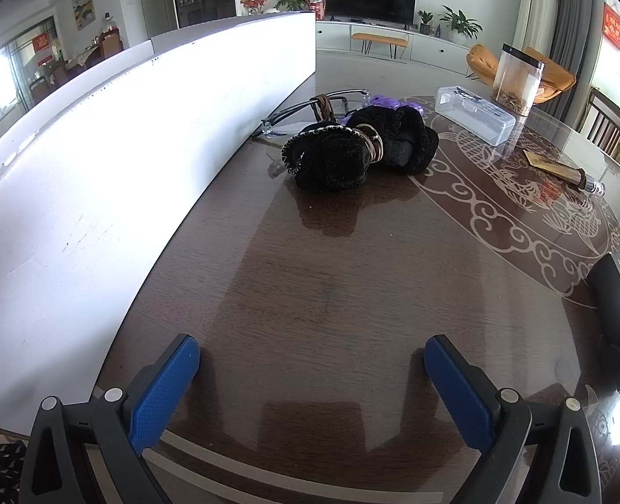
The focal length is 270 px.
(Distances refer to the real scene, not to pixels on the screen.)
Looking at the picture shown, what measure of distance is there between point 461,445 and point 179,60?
23.2 cm

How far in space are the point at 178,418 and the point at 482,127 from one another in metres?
0.341

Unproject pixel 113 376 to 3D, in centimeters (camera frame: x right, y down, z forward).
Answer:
(-9.9, 6.2, 10.0)

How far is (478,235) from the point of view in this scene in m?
0.151

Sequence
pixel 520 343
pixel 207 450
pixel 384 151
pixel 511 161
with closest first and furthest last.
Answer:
pixel 207 450, pixel 520 343, pixel 384 151, pixel 511 161

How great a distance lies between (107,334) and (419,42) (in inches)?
111.93

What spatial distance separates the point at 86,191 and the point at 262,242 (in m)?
0.095

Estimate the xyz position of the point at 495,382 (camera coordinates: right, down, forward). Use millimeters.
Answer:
(90, 62, 97)

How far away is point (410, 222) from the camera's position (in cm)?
15.6

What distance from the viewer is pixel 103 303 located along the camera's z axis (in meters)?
0.101

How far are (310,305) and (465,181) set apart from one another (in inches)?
6.21

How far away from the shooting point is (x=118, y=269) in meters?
0.110

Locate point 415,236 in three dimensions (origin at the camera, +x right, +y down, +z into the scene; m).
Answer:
(0.061, -0.009, 0.149)

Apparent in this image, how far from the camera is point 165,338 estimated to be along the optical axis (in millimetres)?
114

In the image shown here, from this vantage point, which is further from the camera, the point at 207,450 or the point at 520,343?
the point at 520,343

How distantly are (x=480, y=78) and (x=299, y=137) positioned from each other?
2.025m

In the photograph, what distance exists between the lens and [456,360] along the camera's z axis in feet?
0.270

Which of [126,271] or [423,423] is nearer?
[423,423]

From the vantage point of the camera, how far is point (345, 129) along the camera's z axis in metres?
0.147

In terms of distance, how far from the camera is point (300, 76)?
0.294 meters

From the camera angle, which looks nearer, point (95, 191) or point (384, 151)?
point (95, 191)

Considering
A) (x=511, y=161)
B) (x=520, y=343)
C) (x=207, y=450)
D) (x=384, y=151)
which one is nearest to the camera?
(x=207, y=450)

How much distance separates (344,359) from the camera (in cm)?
11.0
